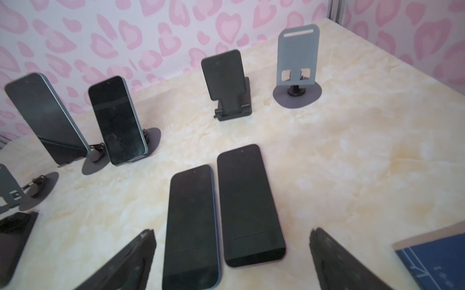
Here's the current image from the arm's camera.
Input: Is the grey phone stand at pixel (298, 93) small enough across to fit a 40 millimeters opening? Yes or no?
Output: no
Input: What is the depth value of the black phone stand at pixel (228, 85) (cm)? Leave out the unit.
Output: 29
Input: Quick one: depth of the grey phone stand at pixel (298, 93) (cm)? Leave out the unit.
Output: 30
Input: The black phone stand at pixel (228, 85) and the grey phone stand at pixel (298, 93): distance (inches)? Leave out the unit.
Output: 5
